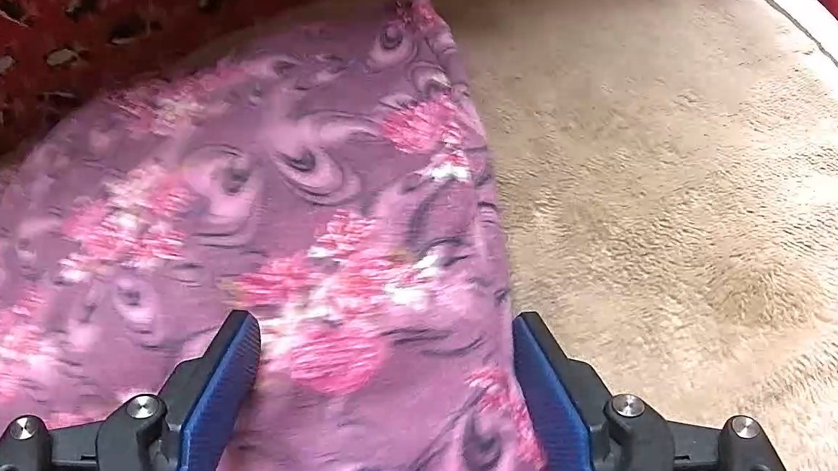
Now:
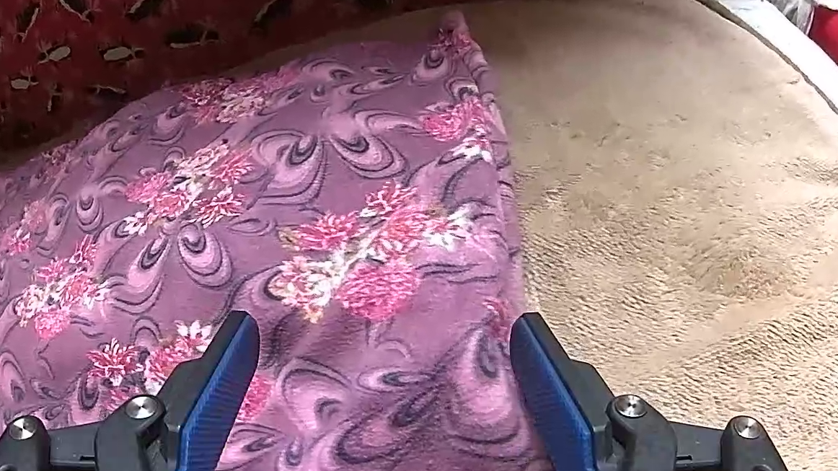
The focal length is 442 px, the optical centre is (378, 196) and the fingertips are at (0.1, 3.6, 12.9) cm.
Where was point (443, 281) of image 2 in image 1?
[415, 351]
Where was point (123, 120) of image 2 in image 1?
[58, 139]
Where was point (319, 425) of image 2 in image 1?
out of view
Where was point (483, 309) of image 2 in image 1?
[466, 389]
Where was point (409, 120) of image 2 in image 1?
[365, 124]
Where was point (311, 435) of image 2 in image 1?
out of view
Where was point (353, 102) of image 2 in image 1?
[296, 103]
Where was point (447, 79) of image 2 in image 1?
[408, 64]
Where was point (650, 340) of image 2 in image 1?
[660, 387]
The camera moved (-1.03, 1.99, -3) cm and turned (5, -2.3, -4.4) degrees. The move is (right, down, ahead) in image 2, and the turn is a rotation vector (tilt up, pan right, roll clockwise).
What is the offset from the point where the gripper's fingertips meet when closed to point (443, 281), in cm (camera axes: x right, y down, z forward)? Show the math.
Match in image 1: (415, 351)
Lens distortion: small
Without the rotation = (415, 351) rotated by (-5, 2.3, 4.4) degrees = (421, 400)
Parallax in y = 400 - 281 = 119 px
Pixels from centre = 400 - 196 = 204 px
Depth = (focal length * move down - pixels from centre * move ahead) / parallax = (442 * 1.99 - 204 * (-3)) / 119 = (879.58 - (-612)) / 119 = 1491.58 / 119 = 12.5 cm
Right of the camera = (x - centre x) * depth / focal length = (443 - 378) * 12.5 / 442 = 1.8 cm
Down from the camera = (y - centre y) * depth / focal length = (281 - 196) * 12.5 / 442 = 2.4 cm
Offset = (right, down, depth) - fingertips = (1.8, 2.4, 12.5) - (0.1, 3.6, 12.9) = (1.7, -1.2, -0.4) cm
Between the fingers? maybe
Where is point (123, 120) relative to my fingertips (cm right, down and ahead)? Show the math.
Match in image 1: (58, 139)
Lens distortion: too large to triangulate
Depth ≈ 24.2 cm
Right of the camera ≈ -16.0 cm
Down from the camera ≈ -4.8 cm
Offset = (right, down, depth) - fingertips = (-16.0, -4.8, 24.2) - (0.1, 3.6, 12.9) = (-16.1, -8.4, 11.3) cm
Between the fingers? no
